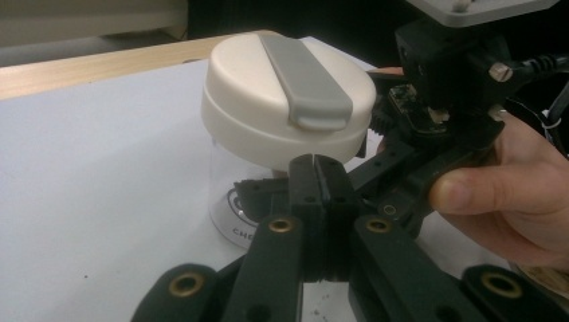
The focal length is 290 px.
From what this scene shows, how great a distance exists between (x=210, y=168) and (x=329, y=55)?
13.3 cm

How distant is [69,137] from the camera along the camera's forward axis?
22.7cm

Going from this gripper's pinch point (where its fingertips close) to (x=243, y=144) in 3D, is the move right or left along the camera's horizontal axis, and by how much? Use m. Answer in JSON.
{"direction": "left", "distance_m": 0.026}

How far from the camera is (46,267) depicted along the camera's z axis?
15.4cm

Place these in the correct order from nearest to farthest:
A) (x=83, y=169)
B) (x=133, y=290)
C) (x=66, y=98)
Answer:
(x=133, y=290) < (x=83, y=169) < (x=66, y=98)

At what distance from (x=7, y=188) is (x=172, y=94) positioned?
0.523ft

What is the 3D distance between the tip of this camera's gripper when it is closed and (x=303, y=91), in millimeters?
34

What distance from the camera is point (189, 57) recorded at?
429 millimetres

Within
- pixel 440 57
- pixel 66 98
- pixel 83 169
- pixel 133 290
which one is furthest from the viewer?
pixel 66 98

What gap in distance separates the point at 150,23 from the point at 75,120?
151.7cm

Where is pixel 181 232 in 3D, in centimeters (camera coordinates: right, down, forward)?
(-6.6, 4.6, 18.7)

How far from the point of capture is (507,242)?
0.511ft

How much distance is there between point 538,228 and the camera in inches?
5.42

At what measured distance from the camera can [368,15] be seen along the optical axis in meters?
0.654

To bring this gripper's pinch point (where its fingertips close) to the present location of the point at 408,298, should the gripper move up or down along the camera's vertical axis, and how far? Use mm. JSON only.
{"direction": "down", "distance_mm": 17}

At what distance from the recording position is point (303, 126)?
110 millimetres

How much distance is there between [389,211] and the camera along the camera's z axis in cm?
10.7

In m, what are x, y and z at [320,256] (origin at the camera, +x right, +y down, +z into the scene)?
(0.009, 0.026, 0.078)

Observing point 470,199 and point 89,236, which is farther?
point 89,236

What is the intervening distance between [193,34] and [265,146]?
1671 millimetres

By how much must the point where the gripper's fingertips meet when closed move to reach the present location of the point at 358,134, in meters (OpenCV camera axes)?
(0.021, -0.018, 0.007)

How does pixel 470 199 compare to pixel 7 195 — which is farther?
pixel 7 195

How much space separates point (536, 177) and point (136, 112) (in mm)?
290

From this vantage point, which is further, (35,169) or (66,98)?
(66,98)

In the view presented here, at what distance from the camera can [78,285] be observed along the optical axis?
151mm

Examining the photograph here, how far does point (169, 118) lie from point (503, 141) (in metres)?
0.254

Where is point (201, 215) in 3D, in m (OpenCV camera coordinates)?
(-0.057, 0.037, 0.201)
